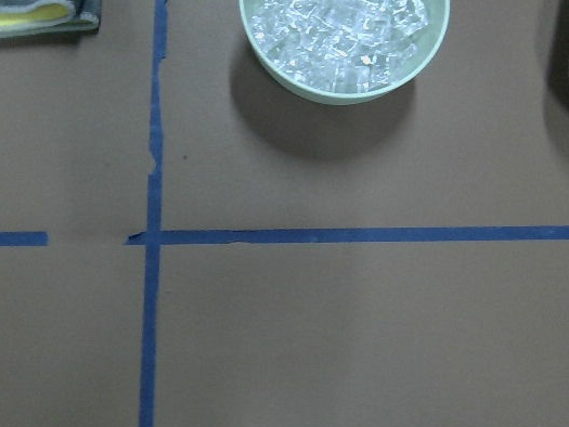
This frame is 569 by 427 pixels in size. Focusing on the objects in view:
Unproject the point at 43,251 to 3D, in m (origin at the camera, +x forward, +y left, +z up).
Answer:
(0.337, 0.164, -0.026)

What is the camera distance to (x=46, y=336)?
32.8 cm

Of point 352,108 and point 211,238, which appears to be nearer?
point 211,238

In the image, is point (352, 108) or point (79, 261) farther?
point (352, 108)

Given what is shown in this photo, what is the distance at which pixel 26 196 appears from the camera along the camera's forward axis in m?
0.342

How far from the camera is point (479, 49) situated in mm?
382

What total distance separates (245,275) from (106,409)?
4.95 inches

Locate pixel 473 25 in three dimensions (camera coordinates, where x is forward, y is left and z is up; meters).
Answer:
(0.385, -0.142, 0.142)

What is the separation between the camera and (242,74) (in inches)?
14.43

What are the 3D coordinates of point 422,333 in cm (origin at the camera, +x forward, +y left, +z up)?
(34.5, -9.4, -8.2)

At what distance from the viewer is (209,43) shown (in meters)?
0.369

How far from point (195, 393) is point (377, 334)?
0.129m

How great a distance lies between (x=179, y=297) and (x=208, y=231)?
4.9 cm

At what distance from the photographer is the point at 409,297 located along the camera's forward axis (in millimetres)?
348

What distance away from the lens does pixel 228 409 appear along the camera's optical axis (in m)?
0.329

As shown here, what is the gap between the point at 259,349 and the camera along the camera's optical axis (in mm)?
336

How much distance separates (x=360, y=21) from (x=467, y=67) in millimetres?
93

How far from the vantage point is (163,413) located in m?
0.325

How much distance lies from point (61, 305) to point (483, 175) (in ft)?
1.014

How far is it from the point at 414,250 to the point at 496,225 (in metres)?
0.062
